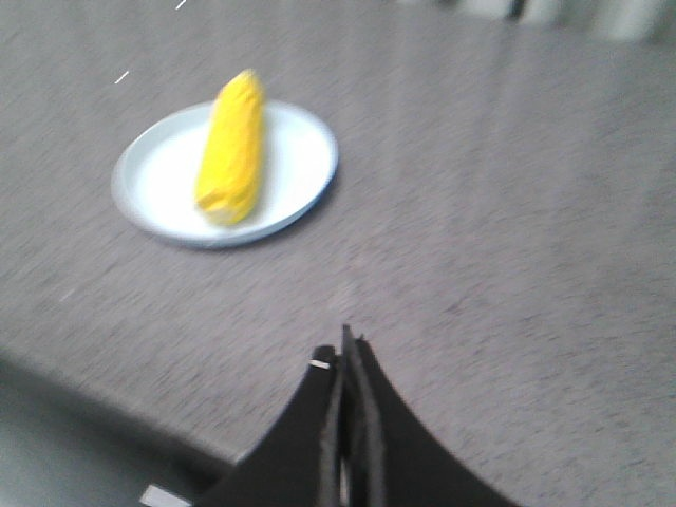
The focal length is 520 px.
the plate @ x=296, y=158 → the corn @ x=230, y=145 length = 7.7 cm
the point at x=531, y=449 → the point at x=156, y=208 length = 32.7 cm
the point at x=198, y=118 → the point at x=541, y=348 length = 37.0 cm
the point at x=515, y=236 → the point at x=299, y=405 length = 36.8 cm
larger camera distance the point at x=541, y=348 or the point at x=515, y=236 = the point at x=515, y=236
